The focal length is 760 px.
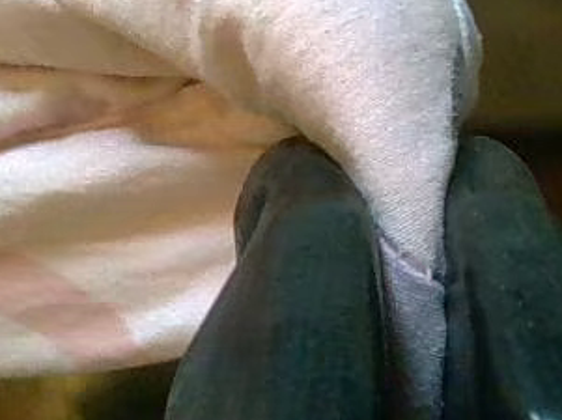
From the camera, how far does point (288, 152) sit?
80 millimetres

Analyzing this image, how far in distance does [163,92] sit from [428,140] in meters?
0.060

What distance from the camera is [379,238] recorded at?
7.4 centimetres

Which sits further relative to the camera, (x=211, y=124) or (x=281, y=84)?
(x=211, y=124)

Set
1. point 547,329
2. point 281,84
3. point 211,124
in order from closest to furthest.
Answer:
point 547,329 → point 281,84 → point 211,124

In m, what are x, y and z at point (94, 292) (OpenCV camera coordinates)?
(-0.033, 0.014, 0.140)

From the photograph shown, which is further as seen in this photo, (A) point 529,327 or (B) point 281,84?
(B) point 281,84

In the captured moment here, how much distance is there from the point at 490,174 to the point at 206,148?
2.24 inches

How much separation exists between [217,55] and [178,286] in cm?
4.6

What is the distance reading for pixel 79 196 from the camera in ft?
0.431

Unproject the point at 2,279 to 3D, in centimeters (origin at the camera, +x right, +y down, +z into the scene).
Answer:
(-5.1, 1.2, 14.8)

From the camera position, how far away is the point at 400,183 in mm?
75

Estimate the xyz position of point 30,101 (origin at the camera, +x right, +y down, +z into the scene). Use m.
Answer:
(-0.043, -0.019, 0.133)

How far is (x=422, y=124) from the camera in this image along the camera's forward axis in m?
0.076

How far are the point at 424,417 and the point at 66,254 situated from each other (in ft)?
0.286

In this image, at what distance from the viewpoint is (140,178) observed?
127 mm

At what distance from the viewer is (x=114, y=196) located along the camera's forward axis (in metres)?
0.130

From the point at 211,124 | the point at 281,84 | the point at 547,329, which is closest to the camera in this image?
the point at 547,329

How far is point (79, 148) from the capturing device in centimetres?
13.1

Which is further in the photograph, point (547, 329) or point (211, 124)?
point (211, 124)

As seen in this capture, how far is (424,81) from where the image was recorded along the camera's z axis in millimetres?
77

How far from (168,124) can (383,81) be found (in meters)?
0.056

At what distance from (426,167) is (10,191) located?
0.283 feet
